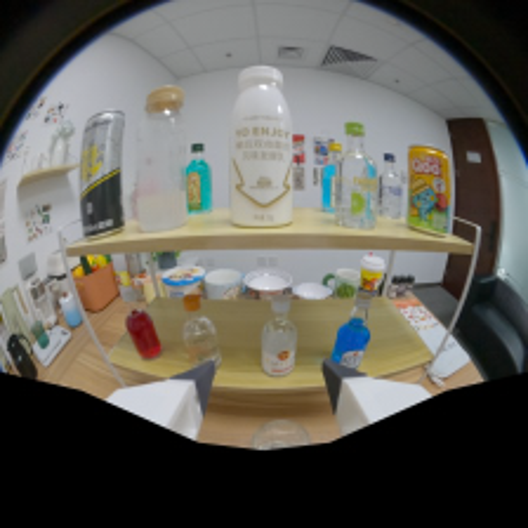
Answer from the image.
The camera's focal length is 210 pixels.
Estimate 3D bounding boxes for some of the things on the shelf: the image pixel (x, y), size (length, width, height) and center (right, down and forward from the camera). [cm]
clear bottle with cork: [279, 338], [3.5, 2.4, 9.9], [1.5, 8.4, 20.4] cm

